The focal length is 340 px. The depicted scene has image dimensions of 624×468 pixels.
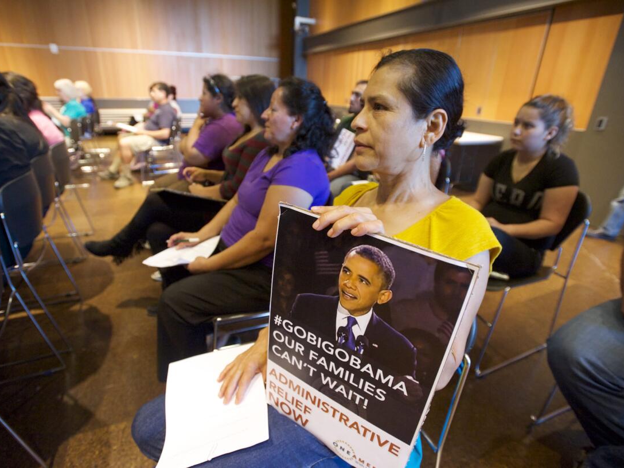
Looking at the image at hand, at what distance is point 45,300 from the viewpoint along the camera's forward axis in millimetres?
2047

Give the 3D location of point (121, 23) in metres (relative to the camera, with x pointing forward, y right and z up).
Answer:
(7.90, -4.58, 5.07)

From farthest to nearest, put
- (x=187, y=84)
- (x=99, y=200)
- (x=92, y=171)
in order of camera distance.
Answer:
(x=187, y=84), (x=92, y=171), (x=99, y=200)

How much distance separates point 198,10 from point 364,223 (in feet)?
33.6

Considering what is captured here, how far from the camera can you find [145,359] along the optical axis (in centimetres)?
167

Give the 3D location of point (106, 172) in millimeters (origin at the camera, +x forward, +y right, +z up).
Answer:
(4815, -3024, 898)

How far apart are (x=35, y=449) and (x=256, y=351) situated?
1.12 m

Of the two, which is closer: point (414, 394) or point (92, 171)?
point (414, 394)

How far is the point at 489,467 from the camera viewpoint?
4.16 feet

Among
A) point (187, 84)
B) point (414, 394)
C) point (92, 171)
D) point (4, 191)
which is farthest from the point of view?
point (187, 84)

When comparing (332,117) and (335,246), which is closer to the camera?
(335,246)

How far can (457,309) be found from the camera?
0.45 m

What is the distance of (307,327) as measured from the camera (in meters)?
0.60

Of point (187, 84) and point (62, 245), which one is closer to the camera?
point (62, 245)

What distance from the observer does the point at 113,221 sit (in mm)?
3293

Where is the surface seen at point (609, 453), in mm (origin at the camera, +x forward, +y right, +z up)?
(928, 793, -586)

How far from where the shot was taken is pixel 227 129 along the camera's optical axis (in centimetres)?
249

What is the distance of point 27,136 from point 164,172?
10.3 ft

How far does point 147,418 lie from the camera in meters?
0.78

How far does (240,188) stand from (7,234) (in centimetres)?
102

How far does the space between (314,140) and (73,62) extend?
30.2ft

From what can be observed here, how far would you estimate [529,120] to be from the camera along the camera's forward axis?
5.44 feet

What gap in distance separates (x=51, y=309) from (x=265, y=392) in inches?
75.8
